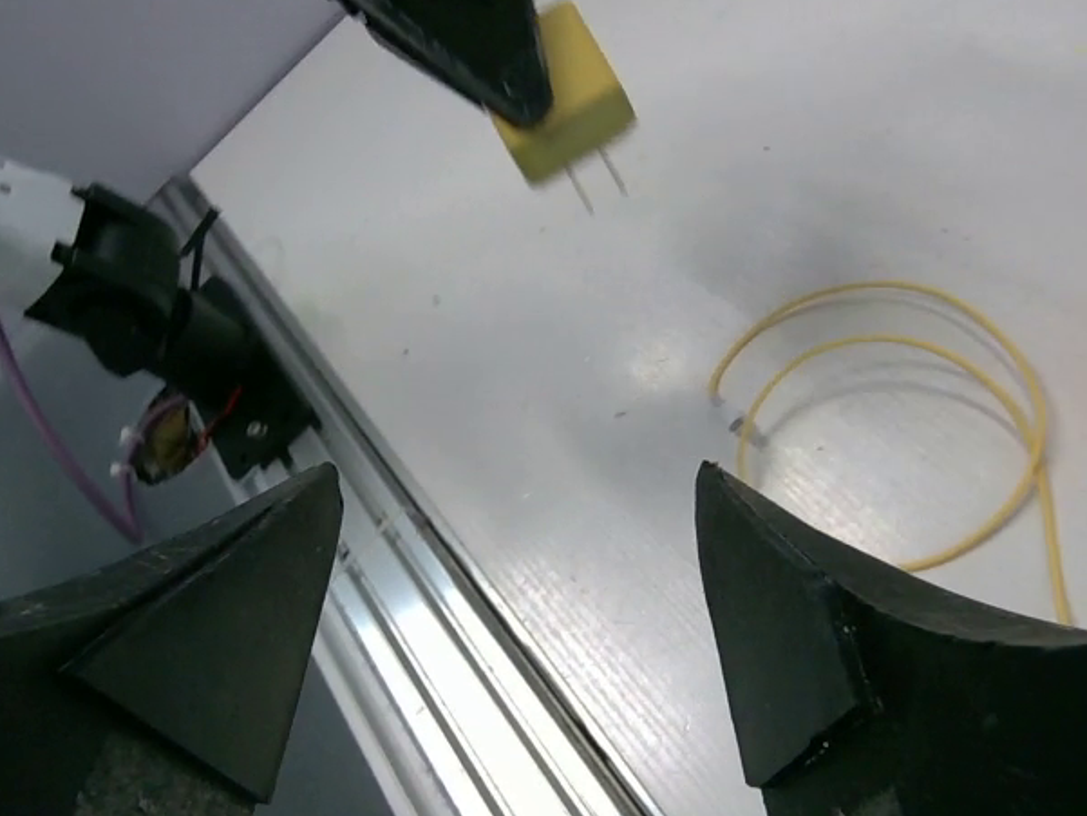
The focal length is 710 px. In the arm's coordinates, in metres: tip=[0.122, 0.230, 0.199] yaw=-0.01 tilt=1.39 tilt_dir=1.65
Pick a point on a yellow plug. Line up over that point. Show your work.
Yellow plug: at (590, 111)
Where the gripper would land: (730, 633)
Gap right in the image ~ 0.012 m, after correcting for the viewing angle (in raw pixels, the point is left of the landing spot)
Gap up in the image ~ 0.133 m
Image right, in the arm's axes = (cos(yaw), sin(yaw)) = (cos(-0.01), sin(-0.01)) = (1.000, -0.010)
Image up, in the arm's axes = (-sin(yaw), cos(yaw)) = (0.010, 1.000)
Move = gap right * image right + gap up * image up = 0.012 * (1.000, -0.010) + 0.133 * (0.010, 1.000) = (0.013, 0.133) m
Target = tip + move = (0.122, 0.230) + (0.013, 0.133) = (0.135, 0.363) m
Length of the move = sqrt(0.013**2 + 0.133**2) = 0.134 m
Lined up already (within 0.02 m)? 0.134 >= 0.02, so no
